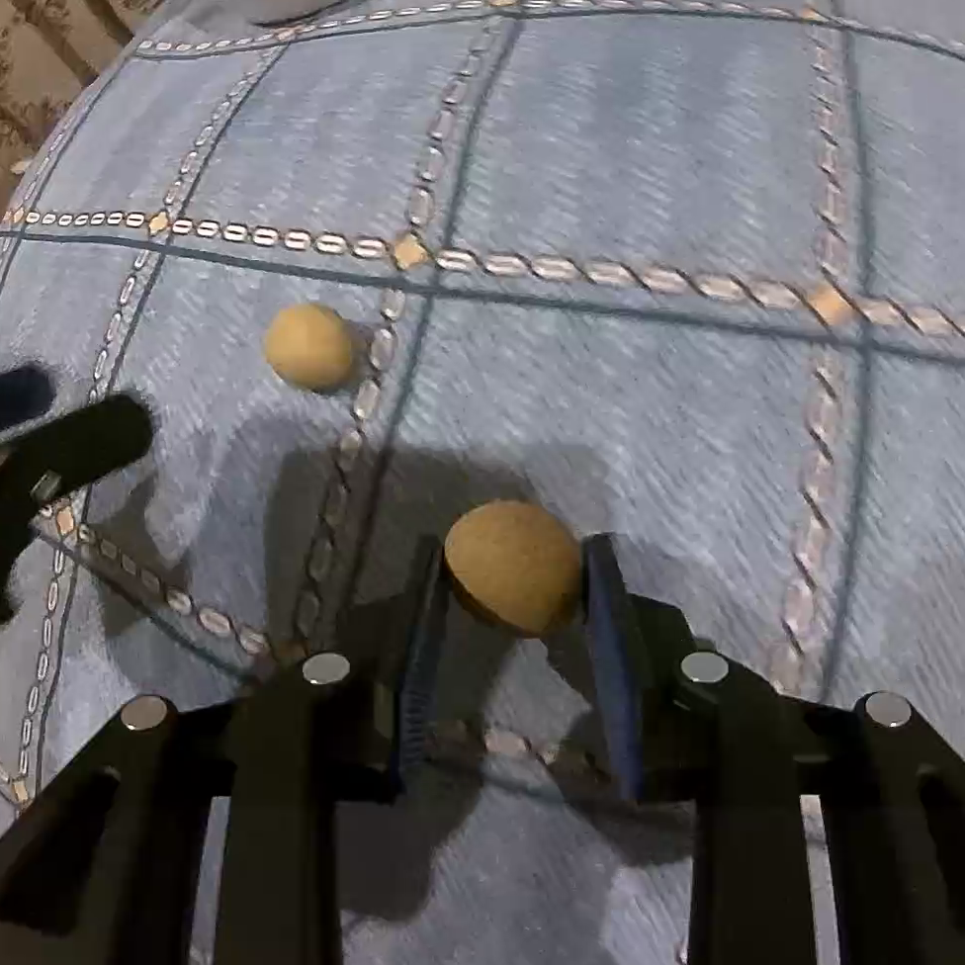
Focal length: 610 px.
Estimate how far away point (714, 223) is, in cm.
16.3
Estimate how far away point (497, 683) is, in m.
0.142
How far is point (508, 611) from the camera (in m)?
0.108
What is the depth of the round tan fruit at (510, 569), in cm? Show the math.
Real span ≈ 2.4 cm
Edges: (486, 618), (542, 506)
Span in the image = √((542 − 486)² + (618 − 506)²) = 125 px
Distance = focal length × real span ÷ span in the image = 610 × 2.4 ÷ 125 = 11.7 cm
